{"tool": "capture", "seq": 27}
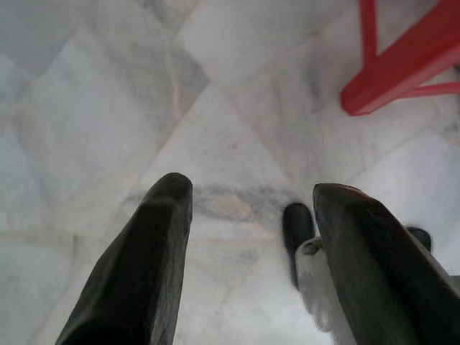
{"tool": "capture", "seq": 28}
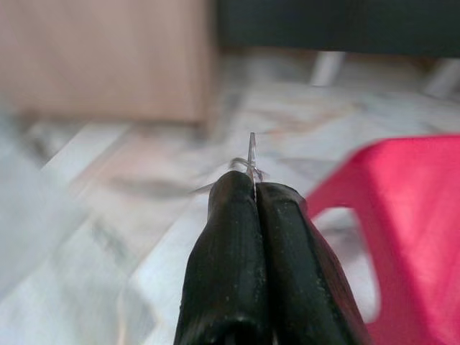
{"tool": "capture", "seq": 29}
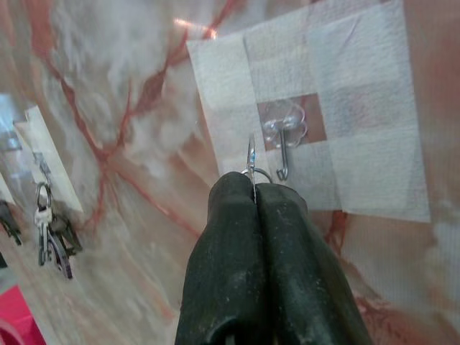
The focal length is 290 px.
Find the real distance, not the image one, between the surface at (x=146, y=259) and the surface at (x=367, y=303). 18.7 cm.
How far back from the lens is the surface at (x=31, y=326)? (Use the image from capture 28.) 63.3 cm.
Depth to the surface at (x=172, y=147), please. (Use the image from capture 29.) 19.2 cm.
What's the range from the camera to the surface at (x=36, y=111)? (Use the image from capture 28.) 79.4 cm.
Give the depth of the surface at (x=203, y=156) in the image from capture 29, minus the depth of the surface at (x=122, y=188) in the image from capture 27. -47.0 cm.
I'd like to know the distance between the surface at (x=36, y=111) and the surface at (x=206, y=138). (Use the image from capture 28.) 46.7 cm.
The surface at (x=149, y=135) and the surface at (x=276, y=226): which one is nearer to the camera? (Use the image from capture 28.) The surface at (x=276, y=226).
